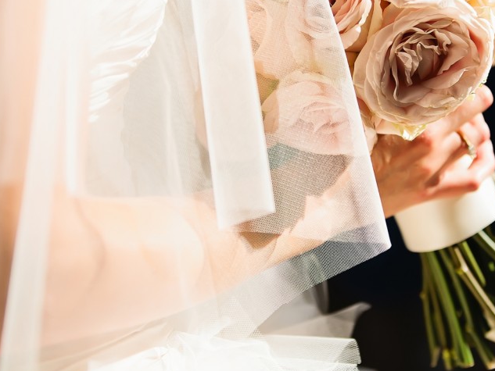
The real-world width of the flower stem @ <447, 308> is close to 0.007 m.
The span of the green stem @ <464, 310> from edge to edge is 0.006 m.
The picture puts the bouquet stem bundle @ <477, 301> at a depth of 0.554 m.
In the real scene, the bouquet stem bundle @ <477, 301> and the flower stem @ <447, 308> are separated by 0.022 m, point to point.
